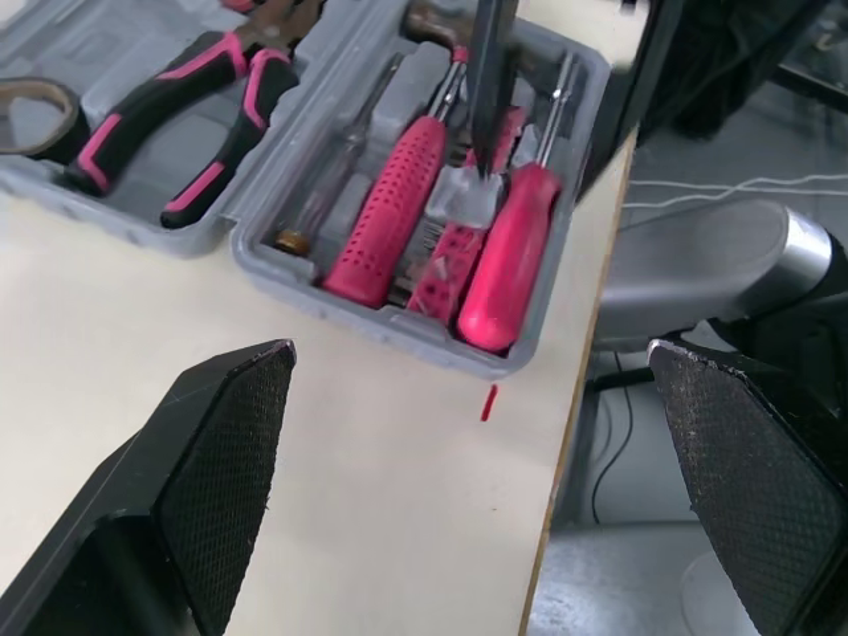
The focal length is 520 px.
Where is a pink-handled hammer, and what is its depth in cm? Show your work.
Position in the image: (386, 213)
Edge pixels: (386, 164), (431, 187)
Apparent size = √((431 - 386)² + (187 - 164)²) = 51 px
Physical size ≈ 2.2 cm
Distance from the camera = focal length × physical size / apparent size = 520 × 2.2 / 51 = 22.4 cm
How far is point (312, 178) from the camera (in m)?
0.219
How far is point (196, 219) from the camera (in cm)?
20.0
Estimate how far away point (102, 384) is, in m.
0.178
